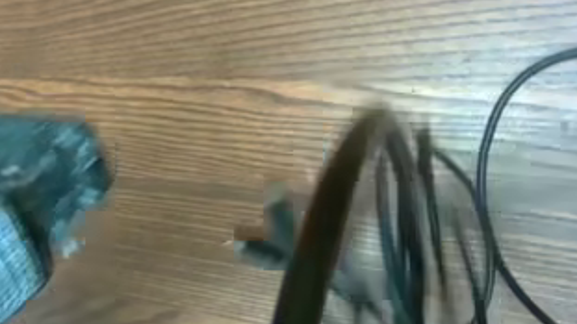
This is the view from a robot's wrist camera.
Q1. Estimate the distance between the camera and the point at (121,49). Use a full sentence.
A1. The depth of the point at (121,49) is 43.7cm.

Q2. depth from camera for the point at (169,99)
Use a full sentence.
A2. The photo places the point at (169,99) at a depth of 42.4cm.

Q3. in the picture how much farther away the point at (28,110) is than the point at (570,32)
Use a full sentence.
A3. The extra depth of the point at (28,110) over the point at (570,32) is 10.5cm.

